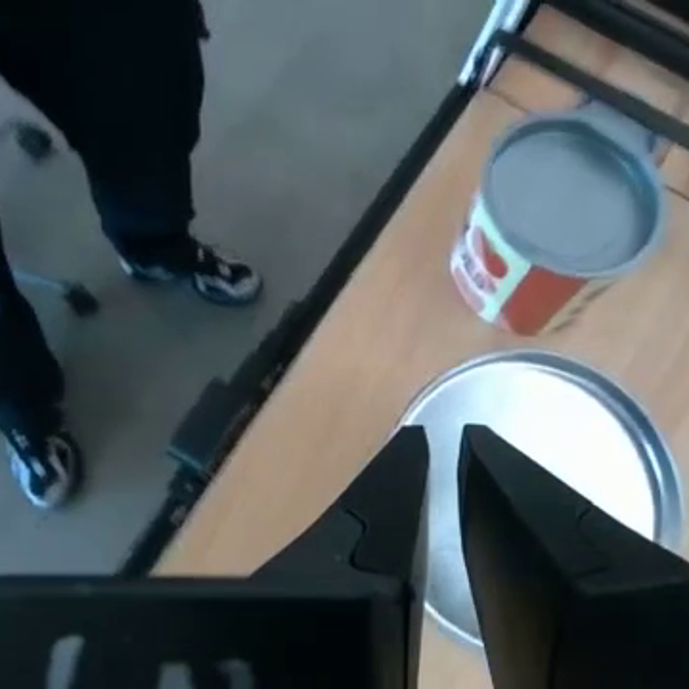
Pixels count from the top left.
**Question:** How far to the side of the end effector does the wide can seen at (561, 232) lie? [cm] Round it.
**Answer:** Maybe 5 centimetres to the right.

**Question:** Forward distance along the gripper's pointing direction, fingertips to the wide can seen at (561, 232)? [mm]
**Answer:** 109 millimetres along the approach axis.

